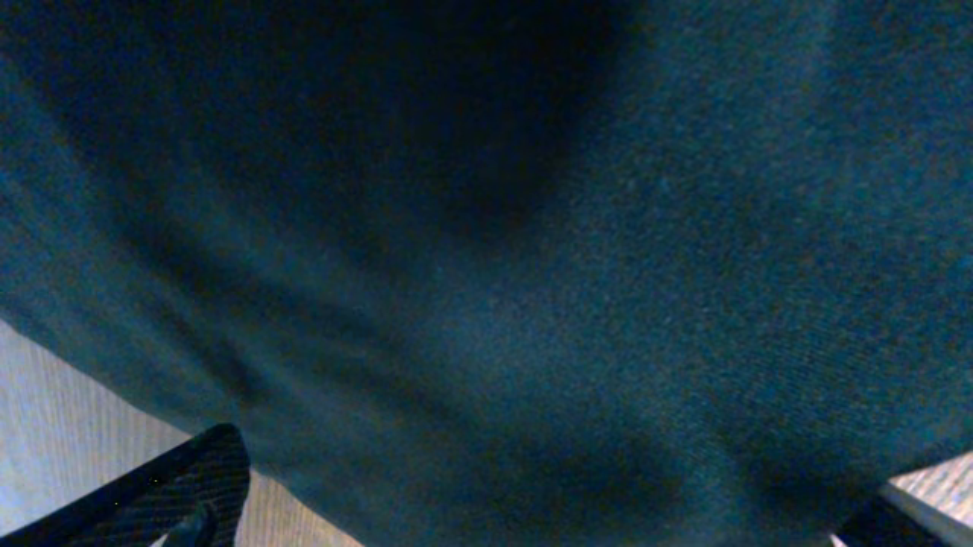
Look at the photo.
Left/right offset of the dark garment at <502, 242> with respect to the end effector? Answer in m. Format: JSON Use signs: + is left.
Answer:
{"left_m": -0.004}
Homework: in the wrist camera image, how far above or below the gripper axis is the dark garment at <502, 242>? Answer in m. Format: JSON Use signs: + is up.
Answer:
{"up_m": 0.038}
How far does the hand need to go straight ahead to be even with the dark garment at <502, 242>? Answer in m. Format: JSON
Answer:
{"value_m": 0.013}
